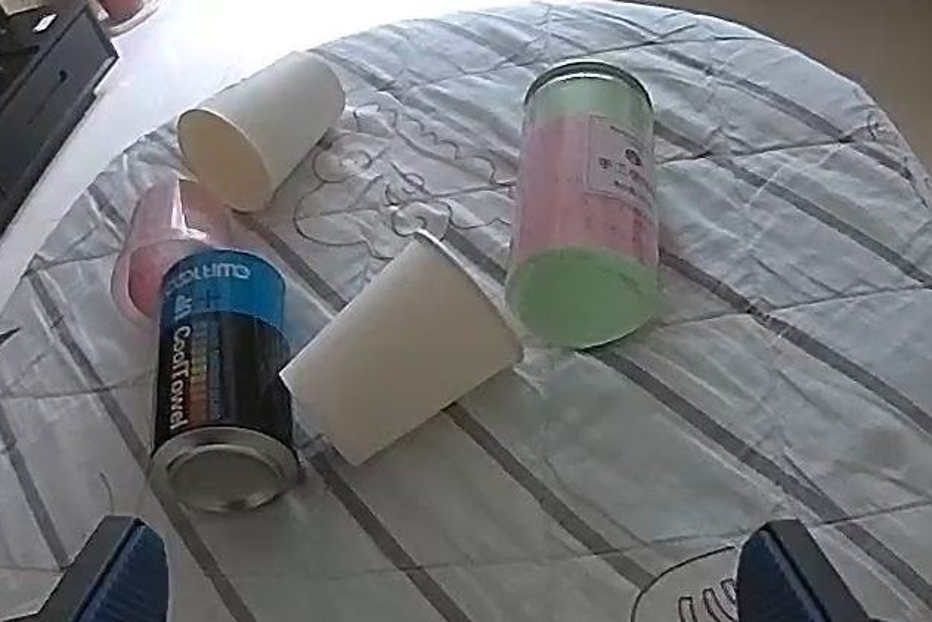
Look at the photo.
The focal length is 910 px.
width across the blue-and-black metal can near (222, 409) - 6 cm.
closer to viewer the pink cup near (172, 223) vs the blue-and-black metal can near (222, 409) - The blue-and-black metal can.
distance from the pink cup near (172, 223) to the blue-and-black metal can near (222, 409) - 14 cm.
